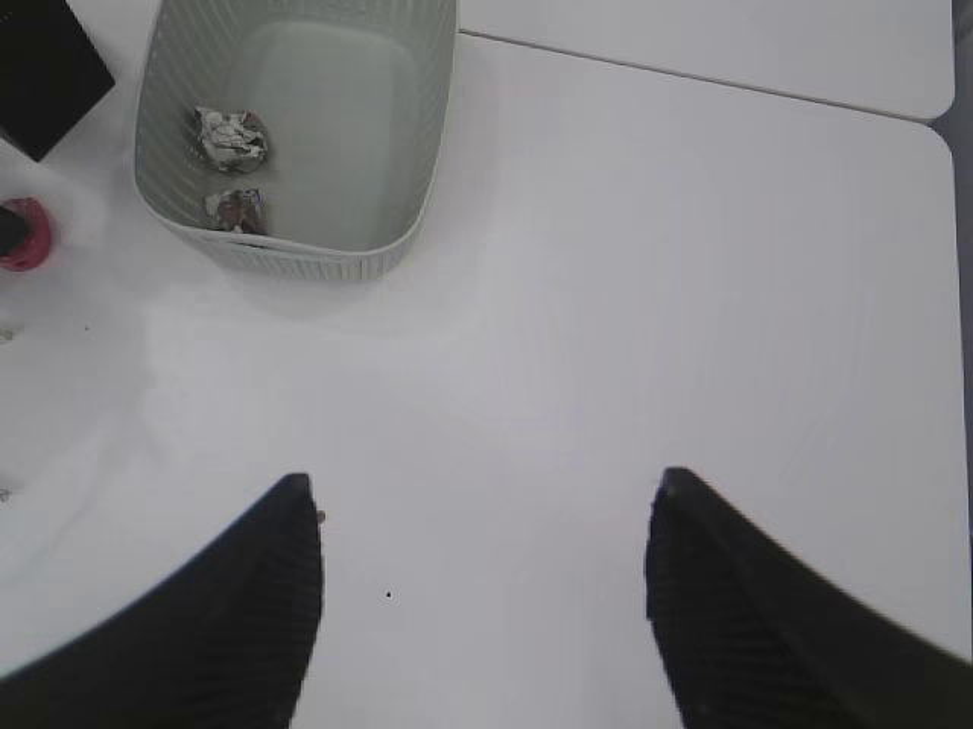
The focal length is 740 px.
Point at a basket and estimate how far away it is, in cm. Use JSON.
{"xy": [291, 243], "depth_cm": 36.9}
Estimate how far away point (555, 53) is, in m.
0.528
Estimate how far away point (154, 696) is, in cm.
6.4
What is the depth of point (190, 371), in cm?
44.2
